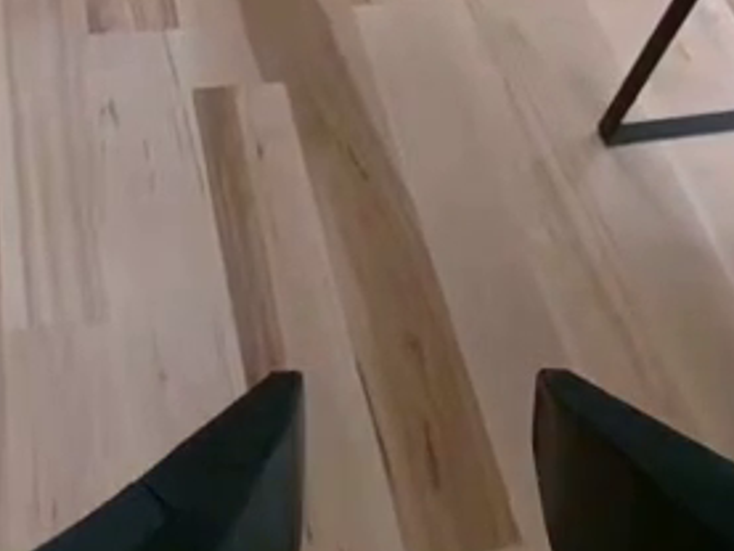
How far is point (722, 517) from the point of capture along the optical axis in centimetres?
6.8

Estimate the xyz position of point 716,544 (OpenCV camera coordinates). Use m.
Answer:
(0.026, 0.020, 0.065)

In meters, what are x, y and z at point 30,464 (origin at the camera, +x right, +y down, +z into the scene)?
(-0.118, 0.066, 0.299)

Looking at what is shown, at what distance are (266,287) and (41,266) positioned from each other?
0.089 m

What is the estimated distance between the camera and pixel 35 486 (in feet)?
0.969

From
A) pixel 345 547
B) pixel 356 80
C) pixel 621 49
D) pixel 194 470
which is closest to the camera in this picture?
pixel 194 470

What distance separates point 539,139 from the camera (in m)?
0.414

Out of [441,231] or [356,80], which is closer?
[441,231]

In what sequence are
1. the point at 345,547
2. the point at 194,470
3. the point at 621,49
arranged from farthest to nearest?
the point at 621,49
the point at 345,547
the point at 194,470

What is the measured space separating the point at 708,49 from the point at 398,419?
0.284m

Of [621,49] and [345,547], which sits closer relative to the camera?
[345,547]

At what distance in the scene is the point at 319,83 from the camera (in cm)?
40.9

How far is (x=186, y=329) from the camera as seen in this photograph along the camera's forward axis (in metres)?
0.334

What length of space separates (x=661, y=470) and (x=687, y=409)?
29.7 centimetres

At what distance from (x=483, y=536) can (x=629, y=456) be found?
0.246 meters

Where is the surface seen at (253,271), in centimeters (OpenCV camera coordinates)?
(-4.7, -0.2, 35.1)

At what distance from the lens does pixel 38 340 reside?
0.322 metres

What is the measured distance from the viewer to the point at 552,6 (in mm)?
463

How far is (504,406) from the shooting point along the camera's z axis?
1.116ft

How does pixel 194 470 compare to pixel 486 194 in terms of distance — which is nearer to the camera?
pixel 194 470

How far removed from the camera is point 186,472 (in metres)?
0.076

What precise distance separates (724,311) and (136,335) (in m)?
0.252

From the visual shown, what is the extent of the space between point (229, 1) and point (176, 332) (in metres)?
0.185
